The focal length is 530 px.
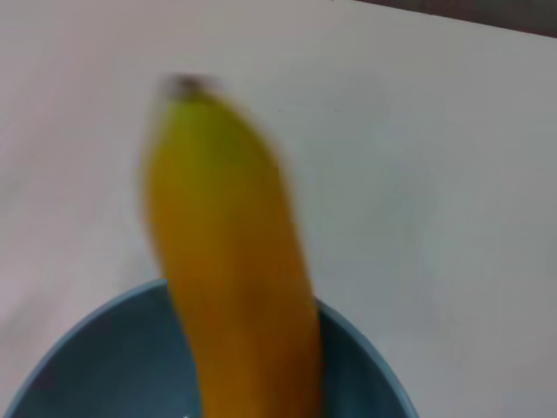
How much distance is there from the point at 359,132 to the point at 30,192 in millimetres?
241

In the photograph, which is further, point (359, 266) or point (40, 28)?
point (40, 28)

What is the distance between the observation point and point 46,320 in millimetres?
328

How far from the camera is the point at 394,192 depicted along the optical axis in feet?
1.107

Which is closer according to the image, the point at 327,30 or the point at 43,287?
the point at 43,287

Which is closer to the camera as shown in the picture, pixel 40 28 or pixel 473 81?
pixel 473 81

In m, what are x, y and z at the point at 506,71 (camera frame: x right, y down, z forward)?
(0.157, -0.098, 0.377)

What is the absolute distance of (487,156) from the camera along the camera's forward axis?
0.341 meters

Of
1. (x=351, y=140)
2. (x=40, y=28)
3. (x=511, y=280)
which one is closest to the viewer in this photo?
(x=511, y=280)

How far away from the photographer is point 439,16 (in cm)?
41.9

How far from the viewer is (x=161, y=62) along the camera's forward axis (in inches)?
17.45

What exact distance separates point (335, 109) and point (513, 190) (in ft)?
0.439

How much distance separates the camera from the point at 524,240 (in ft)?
1.001

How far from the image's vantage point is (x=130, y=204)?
36.6 cm

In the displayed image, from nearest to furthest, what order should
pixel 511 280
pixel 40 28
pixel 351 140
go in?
pixel 511 280 < pixel 351 140 < pixel 40 28

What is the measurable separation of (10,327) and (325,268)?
0.198 m

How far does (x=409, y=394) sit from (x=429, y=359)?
0.070ft

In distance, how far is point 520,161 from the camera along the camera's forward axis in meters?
0.335

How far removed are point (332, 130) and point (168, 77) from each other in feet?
0.495

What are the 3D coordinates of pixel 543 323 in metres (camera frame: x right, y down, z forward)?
(0.135, 0.059, 0.278)

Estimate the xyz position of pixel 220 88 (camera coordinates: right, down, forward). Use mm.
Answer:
(-50, -96, 415)

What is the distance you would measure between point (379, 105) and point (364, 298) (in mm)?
149

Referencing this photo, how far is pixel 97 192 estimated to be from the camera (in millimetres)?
377
